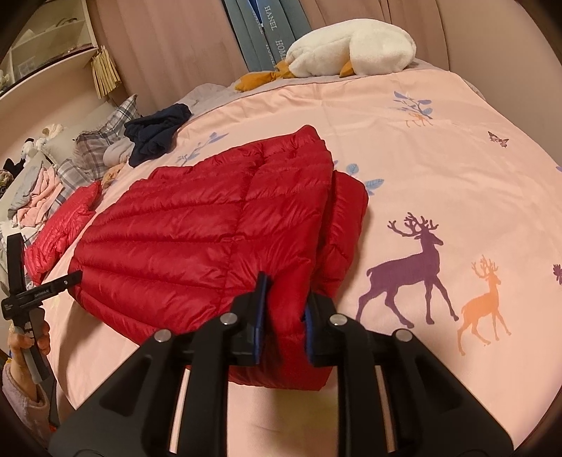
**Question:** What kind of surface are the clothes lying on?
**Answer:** They are lying on a bed.

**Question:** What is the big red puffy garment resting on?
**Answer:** It is resting on a sheet printed with deer.

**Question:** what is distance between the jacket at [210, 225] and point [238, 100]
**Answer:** 60.3 cm

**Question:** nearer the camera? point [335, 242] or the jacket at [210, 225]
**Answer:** Point [335, 242]

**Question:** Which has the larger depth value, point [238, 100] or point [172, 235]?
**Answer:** Point [238, 100]

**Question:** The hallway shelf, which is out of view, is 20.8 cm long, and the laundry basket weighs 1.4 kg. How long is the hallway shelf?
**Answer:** The hallway shelf is 20.8 cm long.

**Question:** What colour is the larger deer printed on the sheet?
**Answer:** The larger deer is purple.

